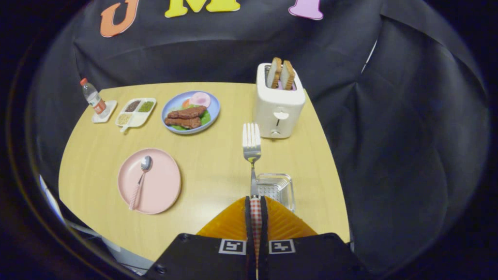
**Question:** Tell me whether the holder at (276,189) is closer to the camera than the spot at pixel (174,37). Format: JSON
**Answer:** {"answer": true}

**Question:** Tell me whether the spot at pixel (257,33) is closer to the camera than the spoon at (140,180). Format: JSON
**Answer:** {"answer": false}

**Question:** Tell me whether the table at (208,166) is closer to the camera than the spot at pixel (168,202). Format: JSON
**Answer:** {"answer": false}

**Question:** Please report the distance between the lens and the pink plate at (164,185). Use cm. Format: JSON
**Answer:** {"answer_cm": 35}

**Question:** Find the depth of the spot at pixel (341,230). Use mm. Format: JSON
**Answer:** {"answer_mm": 297}

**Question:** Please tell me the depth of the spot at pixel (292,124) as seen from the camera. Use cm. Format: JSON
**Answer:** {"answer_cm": 42}

